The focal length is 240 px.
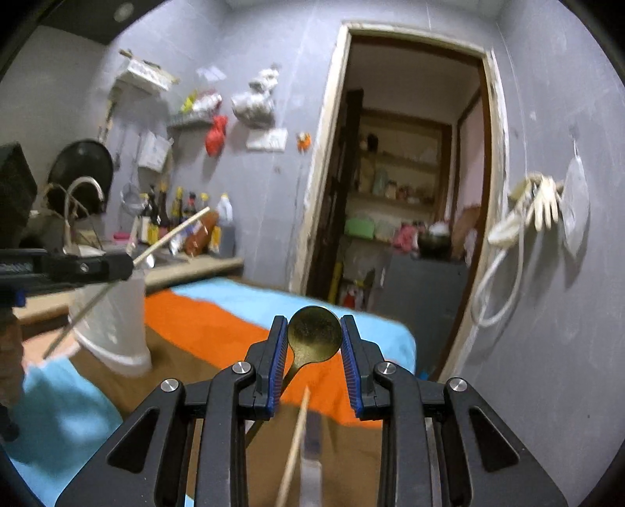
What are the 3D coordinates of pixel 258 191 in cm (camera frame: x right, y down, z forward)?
(-20.7, -27.7, 91.8)

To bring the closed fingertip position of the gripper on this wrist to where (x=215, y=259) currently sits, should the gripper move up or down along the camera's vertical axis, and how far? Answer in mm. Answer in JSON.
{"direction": "up", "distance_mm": 39}

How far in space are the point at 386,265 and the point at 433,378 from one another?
64.0 cm

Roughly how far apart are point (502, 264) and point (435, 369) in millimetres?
579

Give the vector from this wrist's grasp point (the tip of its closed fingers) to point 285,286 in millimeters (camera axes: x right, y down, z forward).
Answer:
(-97, 63, 807)

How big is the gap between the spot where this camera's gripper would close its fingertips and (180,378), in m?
0.218

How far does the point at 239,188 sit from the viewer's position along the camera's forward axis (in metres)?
0.938

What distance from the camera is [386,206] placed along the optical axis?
205.8cm

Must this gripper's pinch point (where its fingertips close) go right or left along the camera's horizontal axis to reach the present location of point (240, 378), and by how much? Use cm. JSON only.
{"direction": "left", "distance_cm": 2.5}

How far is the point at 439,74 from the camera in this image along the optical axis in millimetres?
1288

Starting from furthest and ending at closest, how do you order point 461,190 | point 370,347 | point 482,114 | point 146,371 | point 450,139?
point 450,139
point 461,190
point 482,114
point 146,371
point 370,347

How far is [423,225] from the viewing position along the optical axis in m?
1.944

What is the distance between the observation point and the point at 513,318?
60.5cm

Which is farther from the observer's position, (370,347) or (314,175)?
(314,175)

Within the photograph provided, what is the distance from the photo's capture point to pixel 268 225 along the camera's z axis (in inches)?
36.38

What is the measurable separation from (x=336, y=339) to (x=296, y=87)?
105.6cm

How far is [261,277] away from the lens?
95.6cm

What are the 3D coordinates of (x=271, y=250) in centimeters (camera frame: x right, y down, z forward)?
(-15.0, -4.1, 93.2)

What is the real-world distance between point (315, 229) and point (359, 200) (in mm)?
1323

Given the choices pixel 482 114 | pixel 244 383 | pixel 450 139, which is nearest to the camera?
pixel 244 383

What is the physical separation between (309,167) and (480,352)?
997 millimetres

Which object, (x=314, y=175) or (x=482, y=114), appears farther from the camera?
(x=482, y=114)

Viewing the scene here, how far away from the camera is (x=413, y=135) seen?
1.898 metres

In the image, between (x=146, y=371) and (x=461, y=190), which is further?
(x=461, y=190)

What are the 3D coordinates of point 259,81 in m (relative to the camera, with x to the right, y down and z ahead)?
(-0.207, -0.732, 0.765)

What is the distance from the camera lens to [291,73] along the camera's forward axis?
32.25 inches
